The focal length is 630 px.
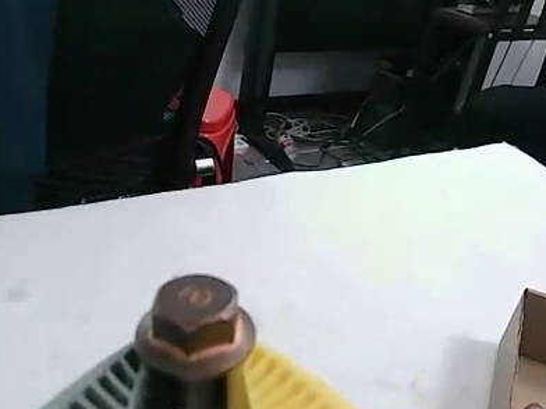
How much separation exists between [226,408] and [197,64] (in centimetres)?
78.9

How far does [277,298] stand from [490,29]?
1.782 meters

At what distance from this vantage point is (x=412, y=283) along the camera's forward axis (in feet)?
2.064

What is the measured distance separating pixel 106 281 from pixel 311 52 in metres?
2.201

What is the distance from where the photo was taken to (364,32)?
2669 millimetres

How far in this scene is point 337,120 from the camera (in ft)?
8.786

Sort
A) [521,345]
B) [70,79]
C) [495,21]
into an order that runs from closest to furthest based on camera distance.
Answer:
[521,345] < [70,79] < [495,21]

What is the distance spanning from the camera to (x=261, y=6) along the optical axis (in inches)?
94.42

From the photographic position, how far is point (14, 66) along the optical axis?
64.9 cm

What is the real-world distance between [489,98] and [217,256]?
1445 mm

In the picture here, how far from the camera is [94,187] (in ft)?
2.939

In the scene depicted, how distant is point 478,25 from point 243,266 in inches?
68.41

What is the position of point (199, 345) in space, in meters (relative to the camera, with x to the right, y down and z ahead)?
(-0.013, 0.026, 0.112)

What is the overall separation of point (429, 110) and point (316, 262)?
1857 mm

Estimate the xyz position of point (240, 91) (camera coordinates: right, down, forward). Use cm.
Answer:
(-13.5, -46.5, 257.6)

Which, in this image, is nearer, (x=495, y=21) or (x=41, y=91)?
(x=41, y=91)

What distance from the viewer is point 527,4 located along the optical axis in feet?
7.118

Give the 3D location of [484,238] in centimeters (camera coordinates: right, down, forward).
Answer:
(23.8, 3.9, 73.0)

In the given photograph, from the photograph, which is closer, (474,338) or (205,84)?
(474,338)

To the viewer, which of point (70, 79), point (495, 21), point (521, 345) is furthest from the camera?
point (495, 21)

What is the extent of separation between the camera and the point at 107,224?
62.5cm

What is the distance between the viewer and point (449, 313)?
0.596 meters

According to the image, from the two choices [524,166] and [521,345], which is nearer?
[521,345]
